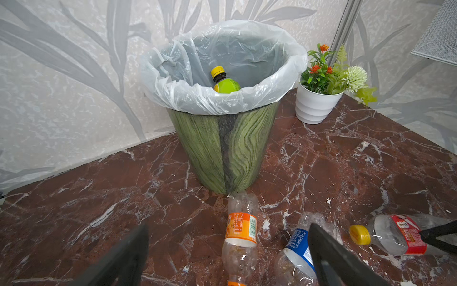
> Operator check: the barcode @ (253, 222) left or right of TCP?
Right
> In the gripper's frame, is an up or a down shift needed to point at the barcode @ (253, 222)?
Down
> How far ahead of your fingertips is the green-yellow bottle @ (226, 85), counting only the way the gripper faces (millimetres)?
288 mm
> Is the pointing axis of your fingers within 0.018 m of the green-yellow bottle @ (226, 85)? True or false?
False
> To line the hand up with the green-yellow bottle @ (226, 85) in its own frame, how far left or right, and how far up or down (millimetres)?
1 mm to the right; 36 mm up
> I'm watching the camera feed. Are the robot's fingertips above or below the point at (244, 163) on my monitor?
Below
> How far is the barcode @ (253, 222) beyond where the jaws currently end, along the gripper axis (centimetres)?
14.2 cm
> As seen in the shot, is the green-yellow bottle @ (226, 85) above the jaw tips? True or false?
True
